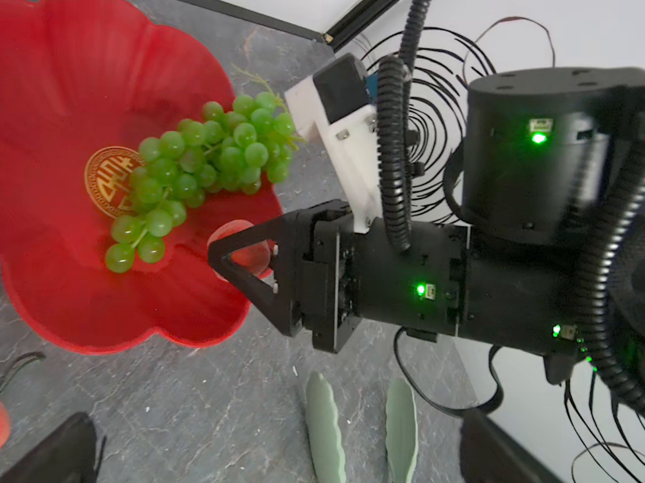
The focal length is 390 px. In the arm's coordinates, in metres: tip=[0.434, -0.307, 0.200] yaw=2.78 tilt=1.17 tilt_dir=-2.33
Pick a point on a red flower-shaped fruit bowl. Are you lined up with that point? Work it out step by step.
Red flower-shaped fruit bowl: at (64, 78)
Going straight down, the gripper lands at: (35, 449)
Gap right in the picture ≈ -0.049 m (measured in the arm's xy plane; from this camera angle, the point appears right of the landing spot)
Gap up in the picture ≈ 0.224 m
Picture right, in the arm's axes = (cos(yaw), sin(yaw)) = (cos(2.78), sin(2.78)) = (-0.935, 0.354)
Picture up, in the arm's axes = (-sin(yaw), cos(yaw)) = (-0.354, -0.935)
Move = gap right × picture right + gap up × picture up = -0.049 × (-0.935, 0.354) + 0.224 × (-0.354, -0.935) = (-0.033, -0.227) m
Goal = tip + move = (0.434, -0.307) + (-0.033, -0.227) = (0.401, -0.534) m
Length of the move = √((-0.033)² + (-0.227)²) = 0.229 m
Lined up (within 0.02 m)? 0.229 ≥ 0.02, so no
